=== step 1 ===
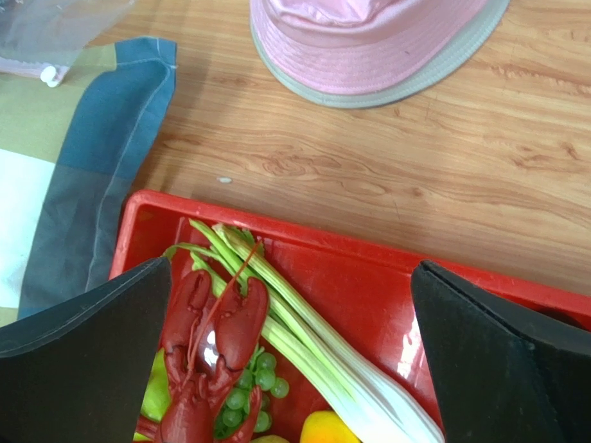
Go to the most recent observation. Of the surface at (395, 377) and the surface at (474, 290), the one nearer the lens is the surface at (474, 290).
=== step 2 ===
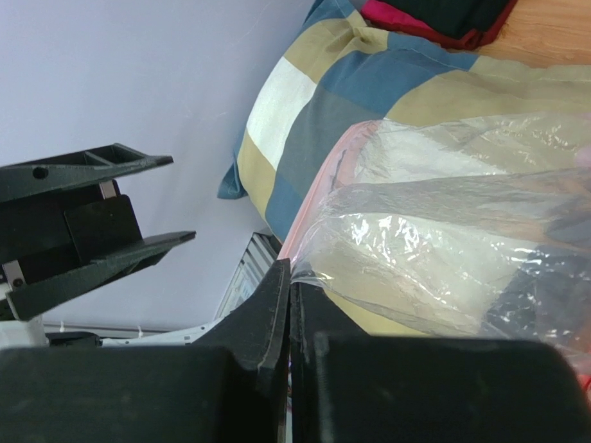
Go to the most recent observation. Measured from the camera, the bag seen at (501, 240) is 18.9 cm away.
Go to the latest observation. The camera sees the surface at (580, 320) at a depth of 17.7 cm.
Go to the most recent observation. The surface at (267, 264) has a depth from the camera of 87.3 cm.
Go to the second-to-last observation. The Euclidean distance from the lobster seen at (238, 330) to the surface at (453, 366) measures 28.7 cm.
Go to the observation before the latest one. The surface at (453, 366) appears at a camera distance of 11.1 cm.
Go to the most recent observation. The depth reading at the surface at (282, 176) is 59.6 cm.
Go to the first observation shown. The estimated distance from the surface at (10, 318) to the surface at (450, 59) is 47.9 cm.
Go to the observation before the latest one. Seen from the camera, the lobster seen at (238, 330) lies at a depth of 37.6 cm.
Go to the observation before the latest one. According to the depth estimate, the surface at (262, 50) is 43.4 cm from the camera.
